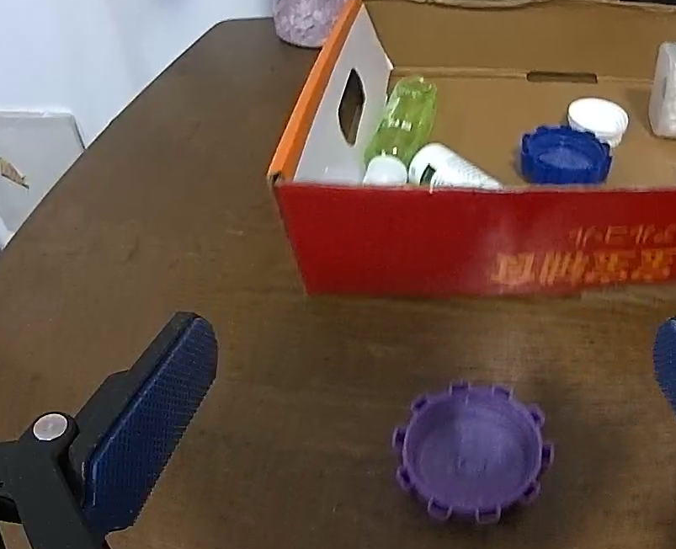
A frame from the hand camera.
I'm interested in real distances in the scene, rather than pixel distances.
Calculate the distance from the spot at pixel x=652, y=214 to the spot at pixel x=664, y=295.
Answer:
6.0 cm.
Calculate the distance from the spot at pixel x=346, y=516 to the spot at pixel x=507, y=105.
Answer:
28.8 cm.
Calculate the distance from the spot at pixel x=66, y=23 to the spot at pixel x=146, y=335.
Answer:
60.8 cm.
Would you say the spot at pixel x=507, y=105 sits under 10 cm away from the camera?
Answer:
No.
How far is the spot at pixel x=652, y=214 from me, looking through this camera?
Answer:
17.6 cm.
